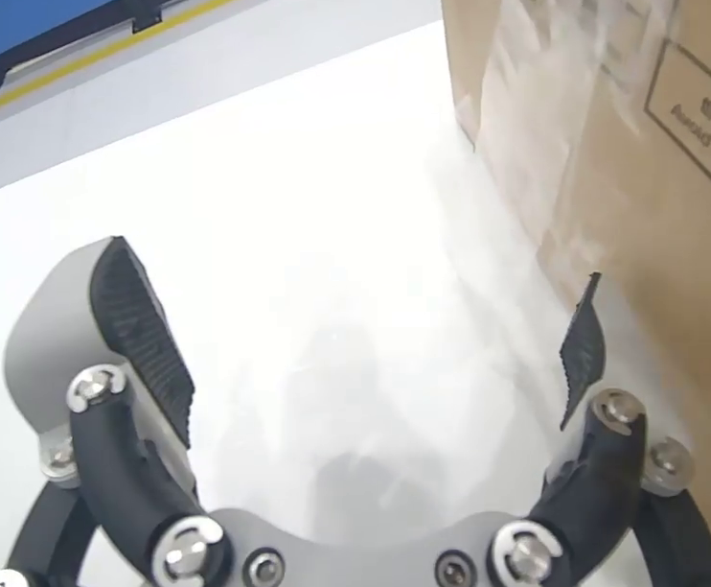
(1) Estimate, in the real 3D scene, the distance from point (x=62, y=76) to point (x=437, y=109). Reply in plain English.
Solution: They're about 211.7 cm apart.
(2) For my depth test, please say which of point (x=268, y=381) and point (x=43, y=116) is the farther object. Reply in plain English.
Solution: It's point (x=43, y=116).
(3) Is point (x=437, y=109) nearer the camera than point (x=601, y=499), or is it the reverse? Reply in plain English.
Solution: Point (x=601, y=499) is closest.
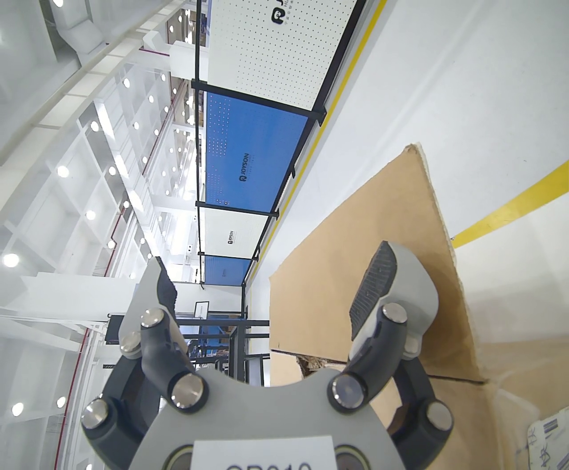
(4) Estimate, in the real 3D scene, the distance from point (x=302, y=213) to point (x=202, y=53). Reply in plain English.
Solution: They're about 163.3 cm apart.
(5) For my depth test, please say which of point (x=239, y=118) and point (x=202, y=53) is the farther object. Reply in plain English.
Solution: It's point (x=239, y=118).
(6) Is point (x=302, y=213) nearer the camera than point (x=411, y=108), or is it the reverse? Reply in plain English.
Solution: Point (x=411, y=108) is closest.
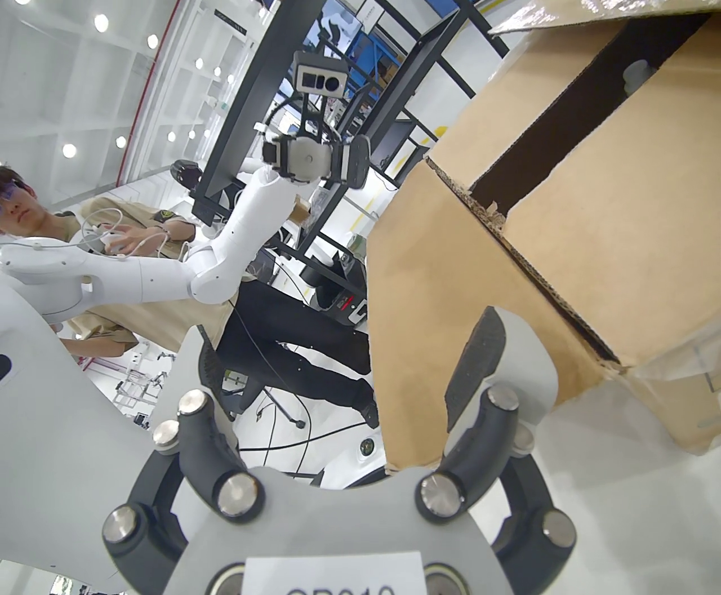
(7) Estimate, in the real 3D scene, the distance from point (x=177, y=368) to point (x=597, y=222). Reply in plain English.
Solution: They're about 19.7 cm apart.
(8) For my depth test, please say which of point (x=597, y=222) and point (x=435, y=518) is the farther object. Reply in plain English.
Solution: It's point (x=597, y=222).
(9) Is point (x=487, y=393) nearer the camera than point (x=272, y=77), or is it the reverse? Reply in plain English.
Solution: Point (x=487, y=393) is closest.
